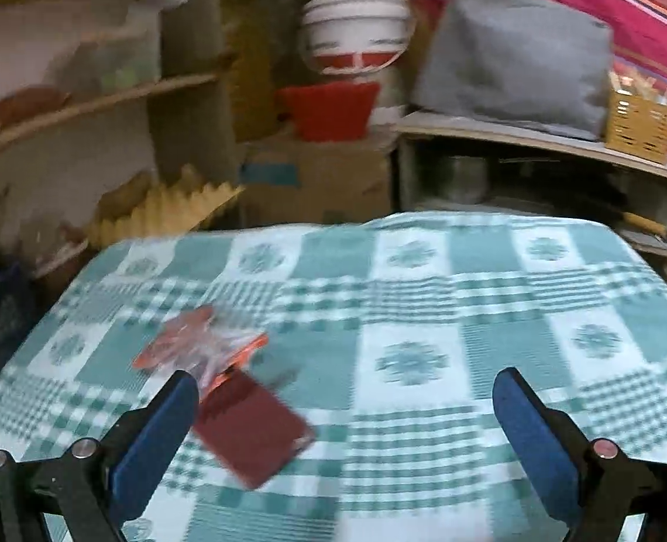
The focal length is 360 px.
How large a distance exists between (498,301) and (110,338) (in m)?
0.358

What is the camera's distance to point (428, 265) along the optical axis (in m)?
0.354

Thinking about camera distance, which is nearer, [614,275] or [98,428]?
[98,428]

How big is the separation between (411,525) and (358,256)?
0.269 metres

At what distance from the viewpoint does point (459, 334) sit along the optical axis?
0.875 ft

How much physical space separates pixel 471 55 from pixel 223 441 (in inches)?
34.31

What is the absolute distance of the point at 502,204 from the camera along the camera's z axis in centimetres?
80.9

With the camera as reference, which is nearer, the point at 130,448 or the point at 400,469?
the point at 130,448

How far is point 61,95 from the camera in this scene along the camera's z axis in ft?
1.273

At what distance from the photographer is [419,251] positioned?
37.3 cm

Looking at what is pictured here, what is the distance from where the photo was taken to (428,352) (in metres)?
0.254

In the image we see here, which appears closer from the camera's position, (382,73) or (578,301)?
(578,301)

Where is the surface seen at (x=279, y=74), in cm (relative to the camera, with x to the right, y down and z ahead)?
(-15.5, -55.0, 90.1)

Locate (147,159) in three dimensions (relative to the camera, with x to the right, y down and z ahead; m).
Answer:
(-0.478, -0.284, 0.808)

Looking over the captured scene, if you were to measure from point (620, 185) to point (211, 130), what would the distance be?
3.338ft

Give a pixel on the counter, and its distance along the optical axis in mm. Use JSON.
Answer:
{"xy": [460, 310], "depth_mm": 291}

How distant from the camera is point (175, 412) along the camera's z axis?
0.091 metres

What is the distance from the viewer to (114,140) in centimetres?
70.2
